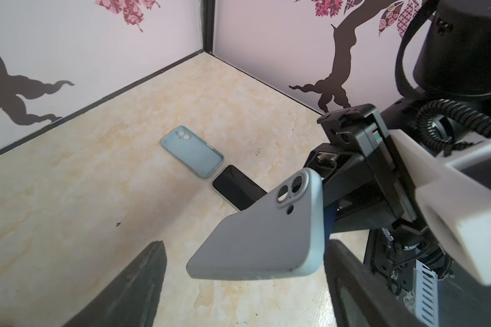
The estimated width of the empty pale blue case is eight centimetres.
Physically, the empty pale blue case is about fifteen centimetres in length.
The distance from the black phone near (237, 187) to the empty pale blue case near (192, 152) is fourteen centimetres.
